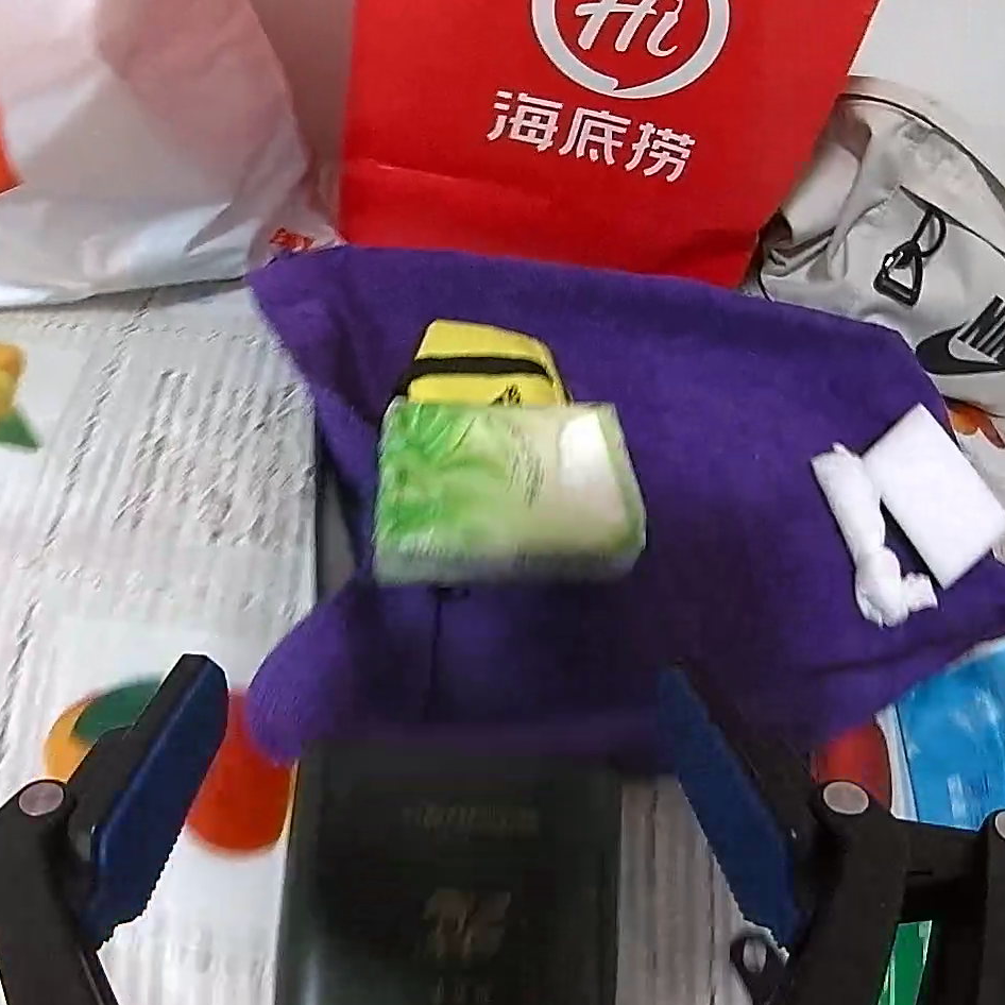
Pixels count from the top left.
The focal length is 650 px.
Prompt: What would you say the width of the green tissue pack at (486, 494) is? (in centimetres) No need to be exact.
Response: approximately 5 cm

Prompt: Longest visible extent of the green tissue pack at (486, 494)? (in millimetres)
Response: approximately 74 mm

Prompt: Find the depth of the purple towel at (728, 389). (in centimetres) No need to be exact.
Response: approximately 31 cm

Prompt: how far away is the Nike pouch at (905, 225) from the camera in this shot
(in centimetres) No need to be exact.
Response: approximately 29 cm

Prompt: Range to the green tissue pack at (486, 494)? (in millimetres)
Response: approximately 175 mm

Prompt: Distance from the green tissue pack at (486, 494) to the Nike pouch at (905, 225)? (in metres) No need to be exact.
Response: approximately 0.33 m

